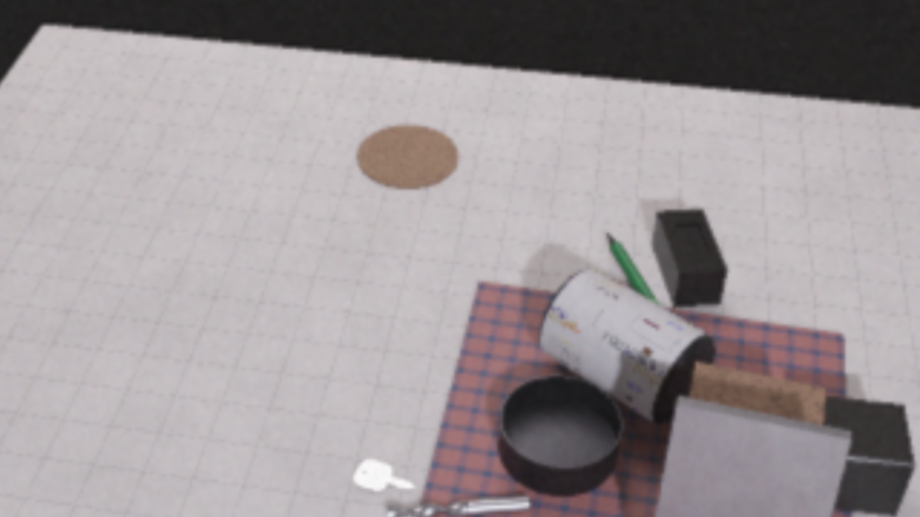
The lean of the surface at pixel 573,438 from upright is 90 degrees.
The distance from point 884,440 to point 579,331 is 22 cm.
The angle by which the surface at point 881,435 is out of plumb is 90 degrees.
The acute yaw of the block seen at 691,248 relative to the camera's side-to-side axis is 83 degrees.
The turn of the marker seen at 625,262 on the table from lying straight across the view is 72 degrees.
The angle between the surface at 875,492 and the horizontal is 90 degrees.
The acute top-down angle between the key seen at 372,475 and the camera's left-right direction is 20 degrees.
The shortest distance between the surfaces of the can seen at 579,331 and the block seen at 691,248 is 6 cm.
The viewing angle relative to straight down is 48 degrees.
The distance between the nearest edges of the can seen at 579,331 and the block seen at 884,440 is 8 cm.
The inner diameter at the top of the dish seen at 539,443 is 8 cm.
